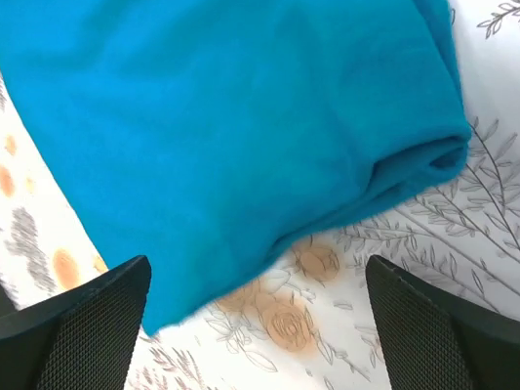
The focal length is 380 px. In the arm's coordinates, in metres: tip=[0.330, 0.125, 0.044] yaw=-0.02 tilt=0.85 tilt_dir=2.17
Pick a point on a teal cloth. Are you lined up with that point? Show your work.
Teal cloth: at (216, 119)
Where the gripper would land if lowered straight down: (274, 255)
Gap right in the image ≈ -0.028 m
Gap up in the image ≈ 0.054 m
Image right, in the arm's axes = (cos(yaw), sin(yaw)) = (cos(-0.02), sin(-0.02)) = (1.000, -0.020)
Image up, in the arm's axes = (-sin(yaw), cos(yaw)) = (0.020, 1.000)
Move = gap right × image right + gap up × image up = -0.028 × (1.000, -0.020) + 0.054 × (0.020, 1.000) = (-0.027, 0.055) m
Goal = tip + move = (0.330, 0.125) + (-0.027, 0.055) = (0.303, 0.180) m
Distance to move = √((-0.027)² + 0.055²) = 0.061 m
Lined up (within 0.02 m)? 0.061 ≥ 0.02, so no
